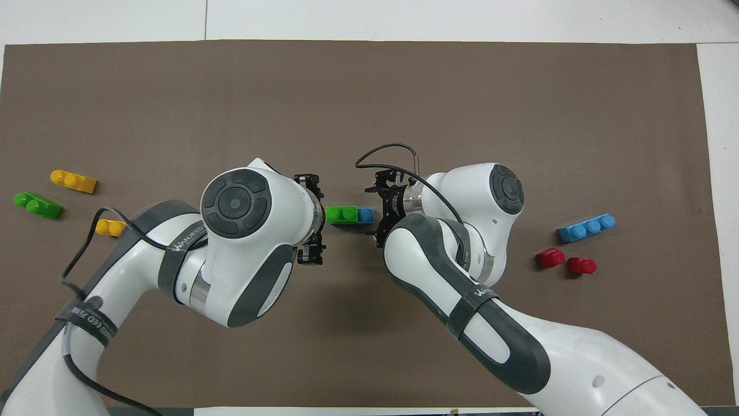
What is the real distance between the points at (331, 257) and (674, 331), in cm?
73.4
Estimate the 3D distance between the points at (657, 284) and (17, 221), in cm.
138.0
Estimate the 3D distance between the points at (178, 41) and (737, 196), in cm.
128.3
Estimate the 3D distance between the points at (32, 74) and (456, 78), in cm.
96.3
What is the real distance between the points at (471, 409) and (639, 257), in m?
0.48
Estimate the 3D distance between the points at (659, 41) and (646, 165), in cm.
28.7
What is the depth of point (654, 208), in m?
0.85
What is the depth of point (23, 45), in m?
0.92
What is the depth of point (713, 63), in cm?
89.3
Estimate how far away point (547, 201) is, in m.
0.86
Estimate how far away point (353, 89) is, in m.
0.89
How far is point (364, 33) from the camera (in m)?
0.91
